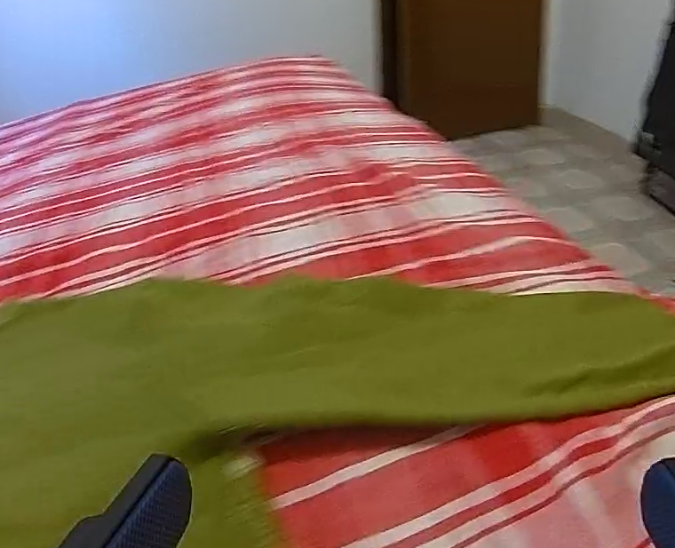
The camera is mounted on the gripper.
At which pixel can you see the sweater, and how far away, in feet?
(72, 401), 1.0 ft
How far would I have to move to get from the surface at (150, 276) to the surface at (470, 49) in a straight line?
7.4 ft.
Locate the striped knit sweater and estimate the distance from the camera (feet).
Not visible.
